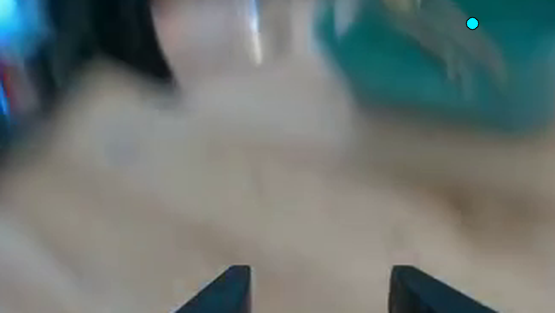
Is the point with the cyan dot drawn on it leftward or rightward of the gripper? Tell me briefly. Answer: right
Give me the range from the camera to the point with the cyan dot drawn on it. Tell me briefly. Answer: Around 48.9cm.
